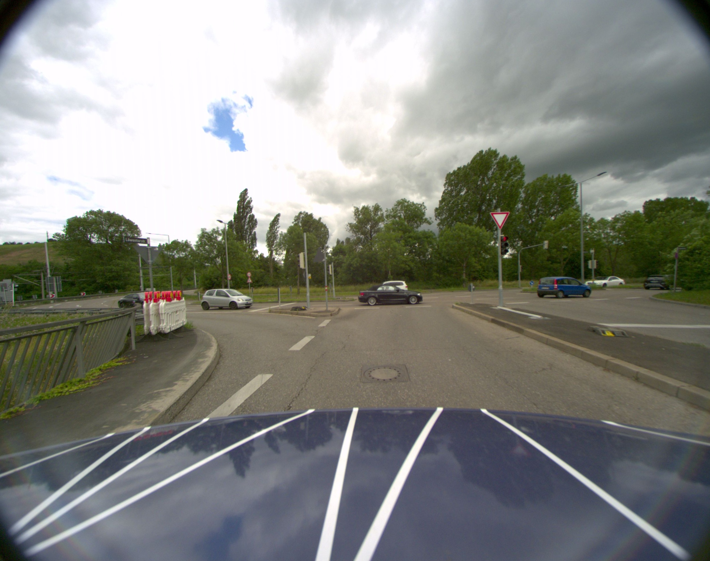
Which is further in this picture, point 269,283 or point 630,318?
point 269,283

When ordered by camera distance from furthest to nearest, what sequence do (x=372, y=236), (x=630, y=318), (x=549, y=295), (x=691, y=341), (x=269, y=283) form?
1. (x=269, y=283)
2. (x=372, y=236)
3. (x=549, y=295)
4. (x=630, y=318)
5. (x=691, y=341)

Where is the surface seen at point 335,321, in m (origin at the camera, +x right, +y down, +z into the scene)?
(-0.87, 1.65, 10.67)

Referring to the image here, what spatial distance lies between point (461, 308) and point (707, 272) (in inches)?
557

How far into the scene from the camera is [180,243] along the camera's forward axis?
39.8m

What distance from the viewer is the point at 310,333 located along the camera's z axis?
845cm

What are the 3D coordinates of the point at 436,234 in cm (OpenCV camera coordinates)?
(1436, -873, 4467)

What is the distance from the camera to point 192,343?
6.83 m

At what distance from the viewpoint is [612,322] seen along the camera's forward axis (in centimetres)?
821

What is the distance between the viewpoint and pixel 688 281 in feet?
50.3

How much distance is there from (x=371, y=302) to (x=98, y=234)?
94958 millimetres

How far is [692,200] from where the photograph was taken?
69.0 meters

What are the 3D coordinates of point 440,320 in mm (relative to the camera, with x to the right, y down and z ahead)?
(3113, 1393, 9221)

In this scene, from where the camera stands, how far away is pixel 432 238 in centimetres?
4168

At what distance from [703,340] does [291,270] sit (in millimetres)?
56464

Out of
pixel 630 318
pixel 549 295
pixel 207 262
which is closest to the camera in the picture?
pixel 630 318

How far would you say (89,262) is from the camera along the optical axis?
69.8 m

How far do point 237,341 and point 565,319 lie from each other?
1044 cm

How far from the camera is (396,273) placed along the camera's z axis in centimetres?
4686

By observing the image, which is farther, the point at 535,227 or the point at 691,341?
the point at 535,227

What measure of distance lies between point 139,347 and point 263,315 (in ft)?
24.9

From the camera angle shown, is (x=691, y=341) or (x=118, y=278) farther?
(x=118, y=278)

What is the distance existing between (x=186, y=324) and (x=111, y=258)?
93738 mm
